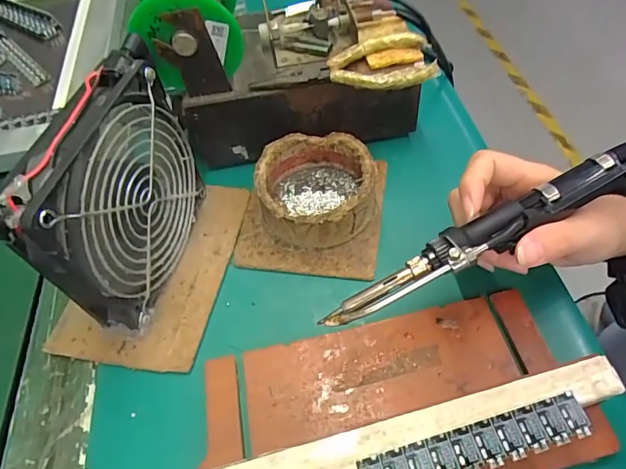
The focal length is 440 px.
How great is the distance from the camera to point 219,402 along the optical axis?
0.26 metres

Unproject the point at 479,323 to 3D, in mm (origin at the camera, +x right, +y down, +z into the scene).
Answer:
(103, 54, 269)

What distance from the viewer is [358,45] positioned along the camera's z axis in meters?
0.32

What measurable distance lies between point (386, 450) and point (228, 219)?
7.63 inches

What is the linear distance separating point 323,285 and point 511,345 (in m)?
0.12

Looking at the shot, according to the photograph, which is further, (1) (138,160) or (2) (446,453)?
(1) (138,160)

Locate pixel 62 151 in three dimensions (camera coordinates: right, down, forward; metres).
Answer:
(-0.119, -0.040, 0.219)

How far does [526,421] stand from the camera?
206 millimetres

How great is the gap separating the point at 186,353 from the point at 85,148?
13.4 centimetres

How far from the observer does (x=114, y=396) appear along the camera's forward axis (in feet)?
0.91

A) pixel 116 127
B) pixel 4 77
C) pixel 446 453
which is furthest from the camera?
pixel 4 77

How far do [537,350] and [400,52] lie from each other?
0.739 feet

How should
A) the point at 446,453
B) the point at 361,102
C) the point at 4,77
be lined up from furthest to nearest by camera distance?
1. the point at 4,77
2. the point at 361,102
3. the point at 446,453

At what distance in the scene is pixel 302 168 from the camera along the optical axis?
1.171ft

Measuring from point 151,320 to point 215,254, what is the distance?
0.06m

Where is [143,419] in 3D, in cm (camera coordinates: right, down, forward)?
(-9.6, 10.5, 26.6)

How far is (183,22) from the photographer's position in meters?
0.27

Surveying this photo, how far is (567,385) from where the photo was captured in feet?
0.70

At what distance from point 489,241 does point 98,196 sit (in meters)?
0.20

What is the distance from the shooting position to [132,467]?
25.2 centimetres

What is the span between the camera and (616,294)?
29.6cm

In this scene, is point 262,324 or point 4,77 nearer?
point 262,324

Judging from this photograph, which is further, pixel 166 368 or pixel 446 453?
pixel 166 368
